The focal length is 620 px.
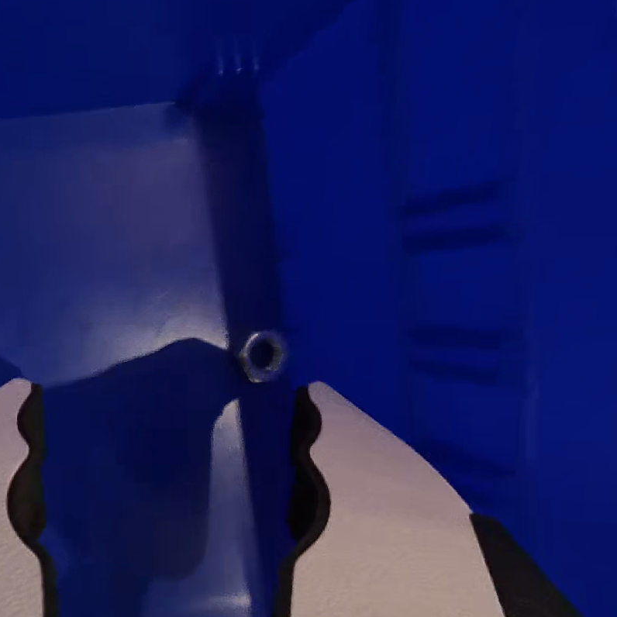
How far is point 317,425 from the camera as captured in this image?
11.4cm

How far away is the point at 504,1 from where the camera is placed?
0.105 meters

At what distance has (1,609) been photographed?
0.063 m

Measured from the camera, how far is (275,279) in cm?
17.2

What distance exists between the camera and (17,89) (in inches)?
5.07
